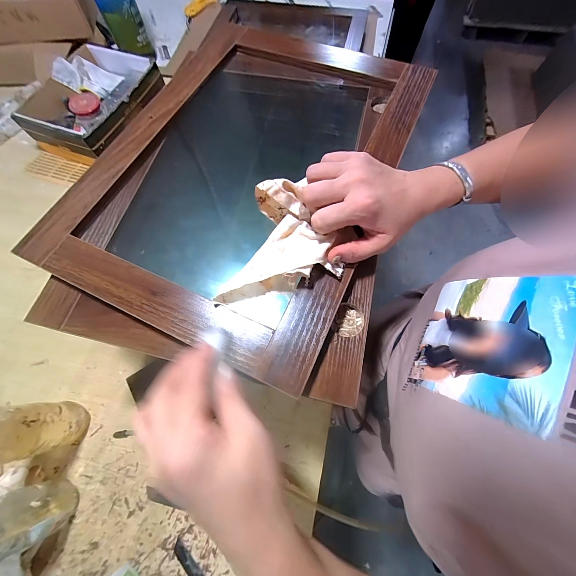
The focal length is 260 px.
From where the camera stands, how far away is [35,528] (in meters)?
0.351

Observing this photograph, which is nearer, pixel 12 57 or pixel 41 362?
pixel 41 362

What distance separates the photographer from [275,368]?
230 millimetres

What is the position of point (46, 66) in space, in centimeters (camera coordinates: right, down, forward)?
(-74.5, -68.2, 80.3)

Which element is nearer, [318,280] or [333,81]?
[318,280]

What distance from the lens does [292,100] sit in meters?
0.422

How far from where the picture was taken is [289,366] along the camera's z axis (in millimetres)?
232

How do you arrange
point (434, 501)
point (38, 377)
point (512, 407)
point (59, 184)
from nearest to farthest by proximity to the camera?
1. point (512, 407)
2. point (434, 501)
3. point (38, 377)
4. point (59, 184)

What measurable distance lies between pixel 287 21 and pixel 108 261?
1.174m

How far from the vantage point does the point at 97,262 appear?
27.7cm

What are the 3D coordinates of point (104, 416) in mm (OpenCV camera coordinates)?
(-324, 228, 462)

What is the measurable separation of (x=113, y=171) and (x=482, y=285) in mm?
423

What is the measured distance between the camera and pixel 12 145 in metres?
0.743

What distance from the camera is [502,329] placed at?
0.648 ft

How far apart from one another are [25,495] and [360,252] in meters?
0.566

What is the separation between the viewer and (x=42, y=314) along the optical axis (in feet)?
0.896

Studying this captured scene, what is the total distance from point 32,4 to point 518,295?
1.303 metres

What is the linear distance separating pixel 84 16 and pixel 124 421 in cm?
113.7

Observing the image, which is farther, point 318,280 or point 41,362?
point 41,362

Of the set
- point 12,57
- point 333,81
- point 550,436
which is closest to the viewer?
point 550,436

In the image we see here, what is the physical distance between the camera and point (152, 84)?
0.723 metres

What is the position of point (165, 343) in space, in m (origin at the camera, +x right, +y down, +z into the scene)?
(-0.121, 0.055, 0.257)

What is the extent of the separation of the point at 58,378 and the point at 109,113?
0.606 metres
